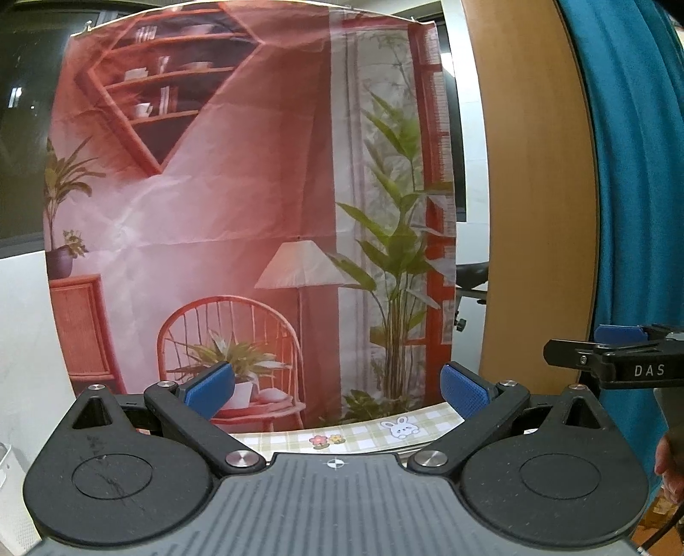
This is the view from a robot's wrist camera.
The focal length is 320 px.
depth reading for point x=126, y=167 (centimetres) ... 66
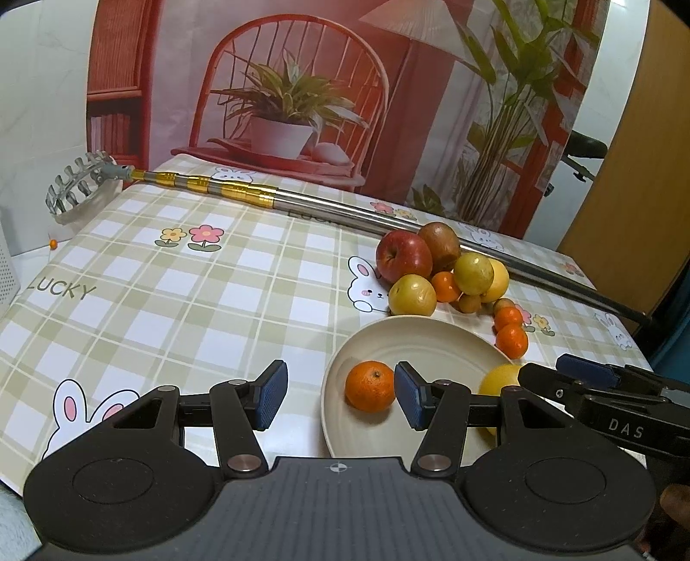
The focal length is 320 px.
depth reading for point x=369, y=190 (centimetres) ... 76
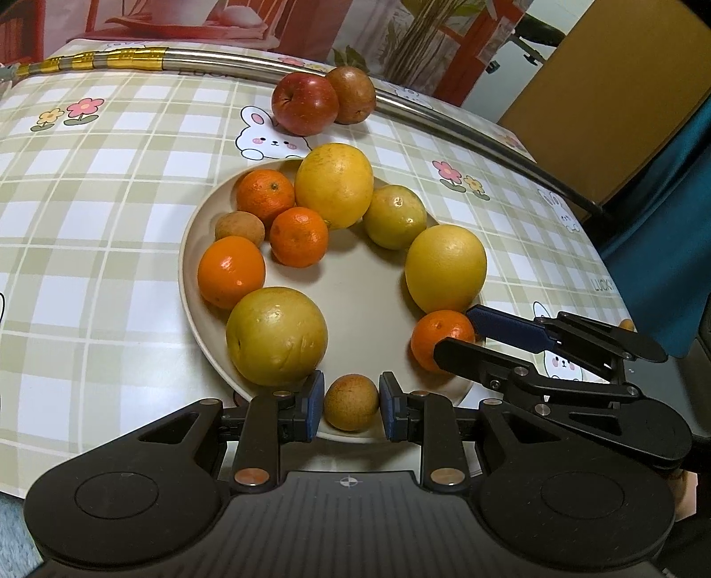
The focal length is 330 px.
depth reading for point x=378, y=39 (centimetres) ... 56
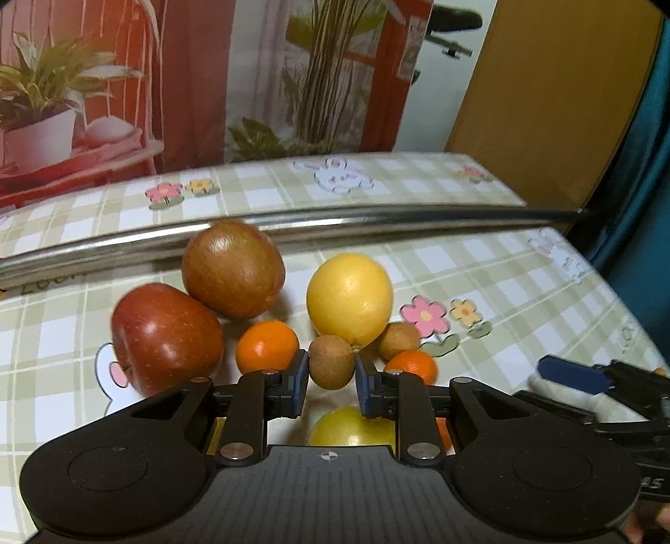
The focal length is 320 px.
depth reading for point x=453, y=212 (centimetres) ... 32
